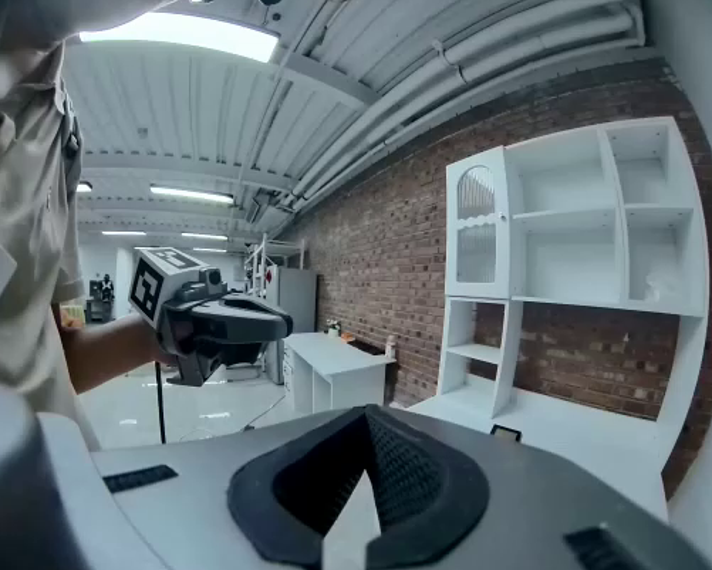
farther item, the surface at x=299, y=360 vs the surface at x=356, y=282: the surface at x=356, y=282
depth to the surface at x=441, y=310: 4.4 ft
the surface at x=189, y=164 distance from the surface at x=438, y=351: 11.7 ft
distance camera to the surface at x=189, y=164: 7.4 ft
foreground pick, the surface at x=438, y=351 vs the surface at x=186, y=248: the surface at x=438, y=351
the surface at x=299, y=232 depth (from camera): 11.8 ft
